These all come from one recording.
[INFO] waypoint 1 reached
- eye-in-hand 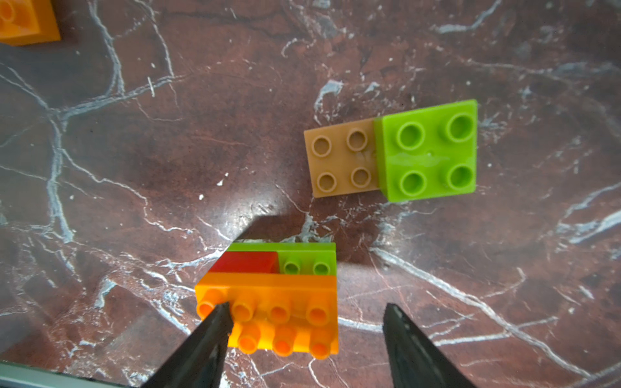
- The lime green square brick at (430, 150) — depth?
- around 3.2 inches
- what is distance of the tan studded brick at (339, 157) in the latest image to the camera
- around 4.1 inches
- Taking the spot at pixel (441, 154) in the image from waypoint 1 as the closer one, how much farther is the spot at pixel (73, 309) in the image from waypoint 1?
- around 3.4 inches
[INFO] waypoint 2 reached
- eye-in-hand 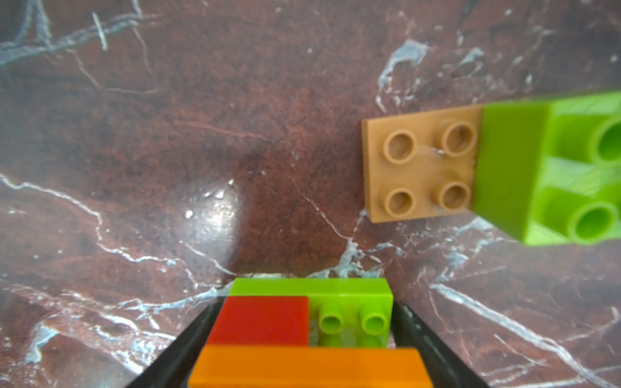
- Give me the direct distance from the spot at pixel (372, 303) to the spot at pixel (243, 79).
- around 3.4 inches
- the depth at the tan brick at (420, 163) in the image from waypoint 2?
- around 2.6 inches
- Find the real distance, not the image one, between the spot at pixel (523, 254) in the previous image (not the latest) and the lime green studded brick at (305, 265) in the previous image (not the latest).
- around 4.5 inches
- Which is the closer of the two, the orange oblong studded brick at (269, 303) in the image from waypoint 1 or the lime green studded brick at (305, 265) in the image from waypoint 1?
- the orange oblong studded brick
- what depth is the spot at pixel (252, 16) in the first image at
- around 4.1 inches
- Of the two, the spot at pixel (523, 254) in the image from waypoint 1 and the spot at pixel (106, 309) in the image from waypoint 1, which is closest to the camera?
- the spot at pixel (523, 254) in the image from waypoint 1
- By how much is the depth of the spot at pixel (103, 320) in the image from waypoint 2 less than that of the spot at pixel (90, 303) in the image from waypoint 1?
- 2.4 inches
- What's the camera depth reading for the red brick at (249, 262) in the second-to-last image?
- around 4.4 inches
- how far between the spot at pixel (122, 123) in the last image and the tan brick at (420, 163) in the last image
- around 4.0 inches
